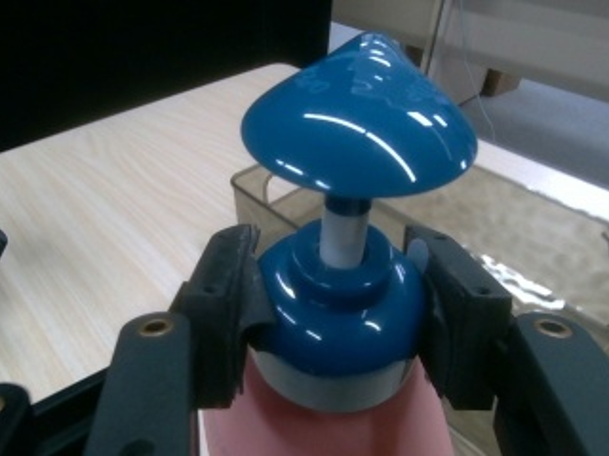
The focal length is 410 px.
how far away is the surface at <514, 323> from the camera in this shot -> 0.071 m
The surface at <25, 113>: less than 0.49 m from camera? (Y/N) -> N
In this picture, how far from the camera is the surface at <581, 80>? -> 1.498 m
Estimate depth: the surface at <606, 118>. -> 2.189 m
